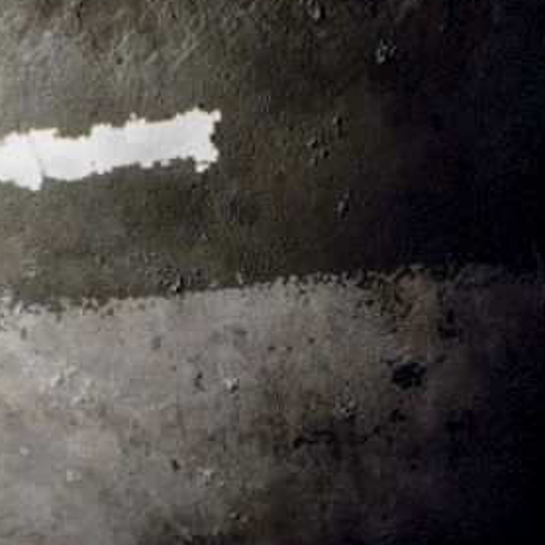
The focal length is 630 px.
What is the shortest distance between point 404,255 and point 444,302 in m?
0.19

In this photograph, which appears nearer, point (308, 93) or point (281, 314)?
point (308, 93)

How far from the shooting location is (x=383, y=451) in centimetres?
205

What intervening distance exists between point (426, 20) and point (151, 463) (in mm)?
1606

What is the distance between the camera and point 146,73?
1648 millimetres

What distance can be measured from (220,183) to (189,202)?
11 centimetres

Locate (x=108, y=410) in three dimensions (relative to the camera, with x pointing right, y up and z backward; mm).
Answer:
(-561, -475, -2082)

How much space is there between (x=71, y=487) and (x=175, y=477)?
407 mm

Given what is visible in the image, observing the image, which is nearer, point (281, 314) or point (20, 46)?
point (20, 46)

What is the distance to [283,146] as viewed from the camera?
1.71 metres

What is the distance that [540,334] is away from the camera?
1.89 m

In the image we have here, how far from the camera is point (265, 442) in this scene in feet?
6.80

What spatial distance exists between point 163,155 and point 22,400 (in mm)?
1024

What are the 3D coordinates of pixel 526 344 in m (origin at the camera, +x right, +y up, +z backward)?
(0.75, -0.22, -1.90)

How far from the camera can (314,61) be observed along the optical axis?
161 cm

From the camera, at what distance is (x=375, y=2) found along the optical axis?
1.54 m

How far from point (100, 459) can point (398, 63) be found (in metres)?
1.60

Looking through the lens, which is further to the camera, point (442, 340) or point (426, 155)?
point (442, 340)

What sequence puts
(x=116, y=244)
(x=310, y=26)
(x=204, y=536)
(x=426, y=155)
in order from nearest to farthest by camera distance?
(x=310, y=26) → (x=426, y=155) → (x=116, y=244) → (x=204, y=536)

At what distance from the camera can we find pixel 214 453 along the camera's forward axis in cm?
211

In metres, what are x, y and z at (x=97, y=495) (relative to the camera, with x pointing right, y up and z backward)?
(-0.65, -0.82, -2.22)

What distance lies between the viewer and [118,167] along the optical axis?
1.76 metres

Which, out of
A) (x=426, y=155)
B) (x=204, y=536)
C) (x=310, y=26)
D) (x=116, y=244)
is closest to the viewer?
(x=310, y=26)
